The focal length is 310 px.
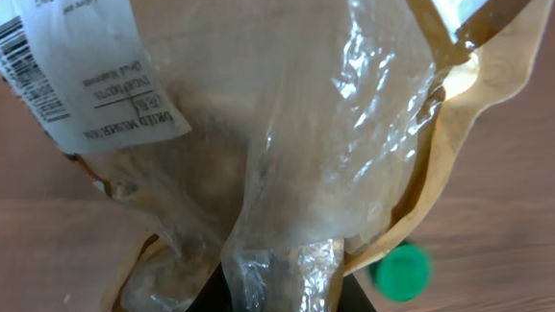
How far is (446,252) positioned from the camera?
0.433m

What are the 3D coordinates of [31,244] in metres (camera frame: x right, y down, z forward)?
(-0.255, 0.092, 0.325)

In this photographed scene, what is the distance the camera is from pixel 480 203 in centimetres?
43.3

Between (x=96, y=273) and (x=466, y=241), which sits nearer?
(x=96, y=273)

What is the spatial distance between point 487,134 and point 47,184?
53.5 cm

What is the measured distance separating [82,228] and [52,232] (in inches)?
1.13

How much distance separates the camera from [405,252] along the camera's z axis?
32.3 centimetres

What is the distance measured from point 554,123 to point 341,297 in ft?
1.790

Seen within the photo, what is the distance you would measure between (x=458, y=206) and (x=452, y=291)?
5.06 inches

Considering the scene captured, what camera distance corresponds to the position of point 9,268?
32.4 cm

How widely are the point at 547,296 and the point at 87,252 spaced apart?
2.188 ft

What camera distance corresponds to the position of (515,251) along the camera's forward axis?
1.506 ft

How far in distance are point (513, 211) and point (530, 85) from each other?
7.15 inches

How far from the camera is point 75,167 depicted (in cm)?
32.4

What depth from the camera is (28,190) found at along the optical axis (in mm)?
318

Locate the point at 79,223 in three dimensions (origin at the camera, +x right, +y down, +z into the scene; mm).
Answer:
(-209, 71, 331)

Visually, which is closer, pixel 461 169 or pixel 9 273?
pixel 9 273

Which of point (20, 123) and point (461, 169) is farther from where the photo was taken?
point (461, 169)

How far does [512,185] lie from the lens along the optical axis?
0.441 meters

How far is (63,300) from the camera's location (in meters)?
0.339

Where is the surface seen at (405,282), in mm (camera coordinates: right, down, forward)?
(136, 135, 327)

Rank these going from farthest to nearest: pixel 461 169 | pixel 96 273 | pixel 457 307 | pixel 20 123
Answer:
pixel 457 307, pixel 461 169, pixel 96 273, pixel 20 123

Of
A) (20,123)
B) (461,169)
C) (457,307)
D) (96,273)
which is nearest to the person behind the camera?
(20,123)
